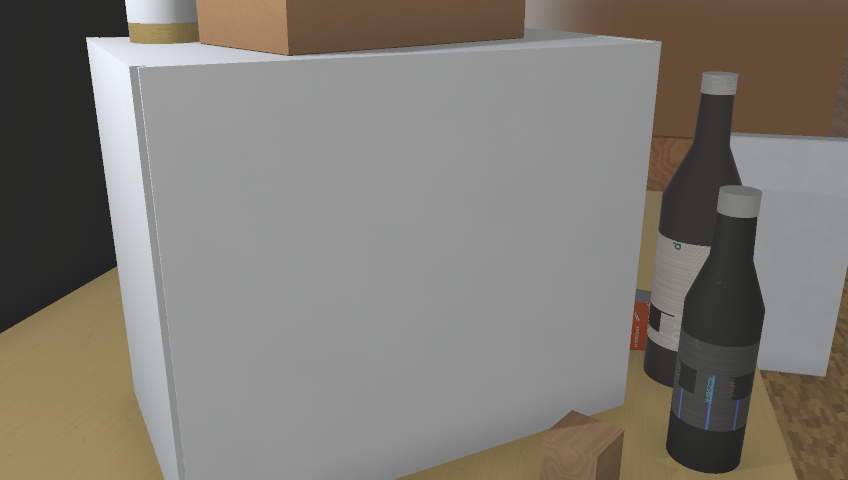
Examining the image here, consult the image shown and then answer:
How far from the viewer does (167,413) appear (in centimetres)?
52.3

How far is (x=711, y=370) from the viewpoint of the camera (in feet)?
1.944

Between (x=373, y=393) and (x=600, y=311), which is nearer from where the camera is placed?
(x=373, y=393)

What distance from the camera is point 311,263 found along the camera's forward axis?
1.703 feet

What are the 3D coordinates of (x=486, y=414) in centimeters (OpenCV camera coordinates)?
(5.2, 14.7, 63.9)

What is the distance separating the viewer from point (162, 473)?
2.024 ft

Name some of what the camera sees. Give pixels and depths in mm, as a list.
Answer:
- block [581, 449]: 572 mm

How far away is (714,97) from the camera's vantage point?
0.676 metres

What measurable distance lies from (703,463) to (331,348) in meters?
0.320

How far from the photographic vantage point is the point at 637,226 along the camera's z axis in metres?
0.659

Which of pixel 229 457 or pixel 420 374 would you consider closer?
pixel 229 457

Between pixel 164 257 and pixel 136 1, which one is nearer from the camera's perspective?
pixel 164 257

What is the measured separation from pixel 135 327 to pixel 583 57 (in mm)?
421

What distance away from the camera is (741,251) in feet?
1.877

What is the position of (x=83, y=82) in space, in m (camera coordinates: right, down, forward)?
(-0.428, -0.198, 0.956)

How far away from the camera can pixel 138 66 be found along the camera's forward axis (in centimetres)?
43.4

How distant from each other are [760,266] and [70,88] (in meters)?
1.768

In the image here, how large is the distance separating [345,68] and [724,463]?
43.4 cm
